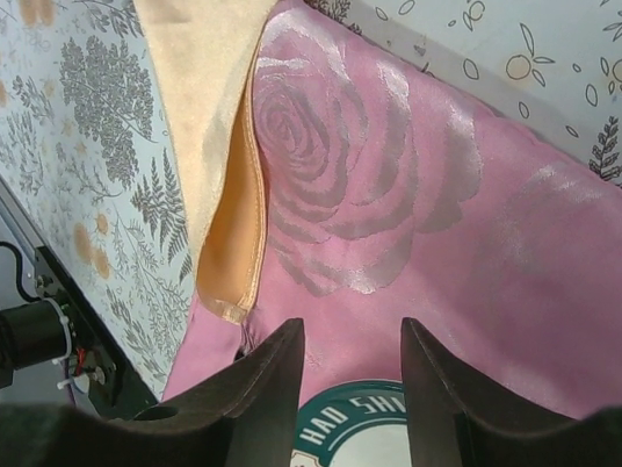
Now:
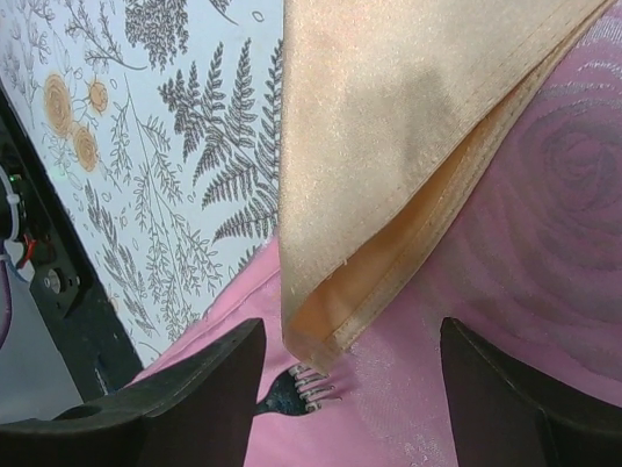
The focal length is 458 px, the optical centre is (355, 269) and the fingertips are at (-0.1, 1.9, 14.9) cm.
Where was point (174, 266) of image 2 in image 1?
[164, 316]
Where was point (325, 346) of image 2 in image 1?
[237, 306]
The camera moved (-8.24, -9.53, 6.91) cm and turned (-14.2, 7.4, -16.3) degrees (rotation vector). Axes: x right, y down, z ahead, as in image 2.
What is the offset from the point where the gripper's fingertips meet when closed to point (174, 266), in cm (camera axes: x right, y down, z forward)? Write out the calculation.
Match in image 1: (164, 316)
Lens distortion: small
Corrected for the turn = (164, 316) rotated by (14.2, -7.4, 16.3) degrees = (96, 133)
Parallax in y = 133 - 266 = -133 px
Pixels from centre = 133 - 269 = -136 px
Depth = (focal length * move down - pixels from centre * move ahead) / parallax = (458 * (-9.53) - (-136) * 6.91) / (-133) = (-4364.74 - (-939.76)) / (-133) = -3424.98 / (-133) = 25.8 cm
Right of the camera = (x - centre x) * depth / focal length = (174 - 355) * 25.8 / 458 = -10.2 cm
Down from the camera = (y - centre y) * depth / focal length = (266 - 269) * 25.8 / 458 = -0.2 cm
From the fingertips = (right, down, depth) - fingertips = (-10.2, -0.2, 25.8) - (-0.1, 1.9, 14.9) = (-10.1, -2.1, 10.9) cm
Between the fingers? no
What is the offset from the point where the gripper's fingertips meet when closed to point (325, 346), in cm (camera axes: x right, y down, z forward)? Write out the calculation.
Match in image 1: (237, 306)
Lens distortion: small
Corrected for the turn = (237, 306) rotated by (14.2, -7.4, 16.3) degrees = (179, 146)
Parallax in y = 146 - 346 = -200 px
Pixels from centre = 146 - 269 = -123 px
Depth = (focal length * move down - pixels from centre * move ahead) / parallax = (458 * (-9.53) - (-123) * 6.91) / (-200) = (-4364.74 - (-849.93)) / (-200) = -3514.81 / (-200) = 17.6 cm
Right of the camera = (x - centre x) * depth / focal length = (325 - 355) * 17.6 / 458 = -1.2 cm
Down from the camera = (y - centre y) * depth / focal length = (346 - 269) * 17.6 / 458 = 3.0 cm
From the fingertips = (right, down, depth) - fingertips = (-1.2, 3.0, 17.6) - (-0.1, 1.9, 14.9) = (-1.1, 1.1, 2.7) cm
Between the fingers? no
